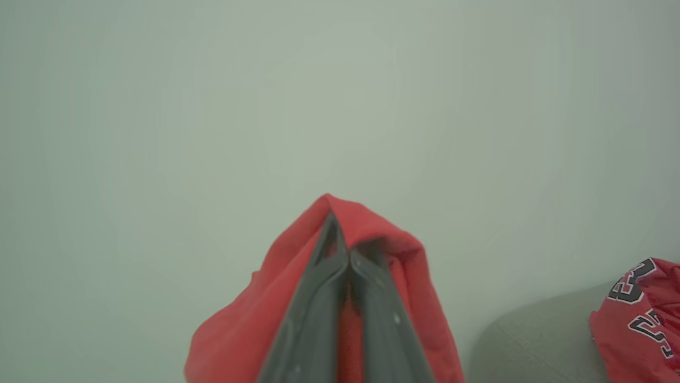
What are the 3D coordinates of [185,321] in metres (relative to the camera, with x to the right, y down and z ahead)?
(-0.273, 0.232, 0.536)

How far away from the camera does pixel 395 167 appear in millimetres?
599

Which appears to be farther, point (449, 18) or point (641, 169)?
point (641, 169)

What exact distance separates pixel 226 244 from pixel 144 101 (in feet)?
0.854

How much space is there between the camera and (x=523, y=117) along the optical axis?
65.0 centimetres

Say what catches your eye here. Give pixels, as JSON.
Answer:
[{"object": "fabric", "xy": [237, 347]}]

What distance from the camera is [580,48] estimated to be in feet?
2.147

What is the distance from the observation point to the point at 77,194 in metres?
0.477

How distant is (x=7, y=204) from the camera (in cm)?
45.5

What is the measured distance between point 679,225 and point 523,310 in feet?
2.114

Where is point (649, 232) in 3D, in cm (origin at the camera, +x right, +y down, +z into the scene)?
(85.1, 11.0, 79.0)

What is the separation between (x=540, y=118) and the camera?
2.167 ft

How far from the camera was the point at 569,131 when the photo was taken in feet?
2.248

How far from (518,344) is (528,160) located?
0.384m

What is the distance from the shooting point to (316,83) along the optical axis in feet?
1.764

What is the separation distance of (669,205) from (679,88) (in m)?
0.315

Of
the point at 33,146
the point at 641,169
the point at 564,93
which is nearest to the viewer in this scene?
the point at 33,146

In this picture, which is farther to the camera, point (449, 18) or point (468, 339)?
point (468, 339)
